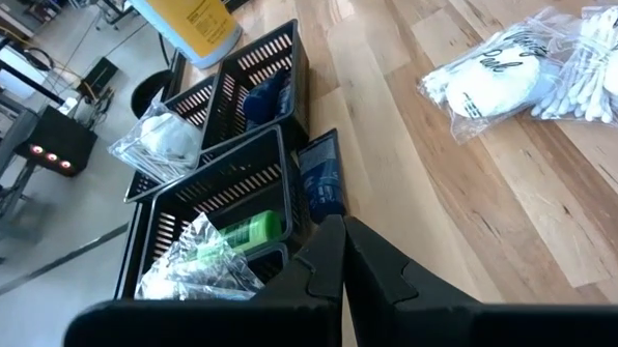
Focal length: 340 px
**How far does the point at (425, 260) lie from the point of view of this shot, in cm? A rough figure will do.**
approximately 22 cm

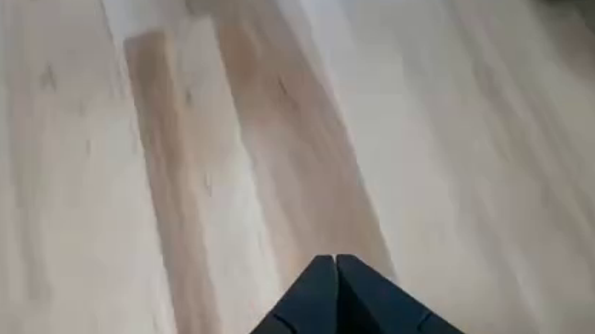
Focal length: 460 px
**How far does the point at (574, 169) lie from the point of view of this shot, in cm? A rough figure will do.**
approximately 19 cm

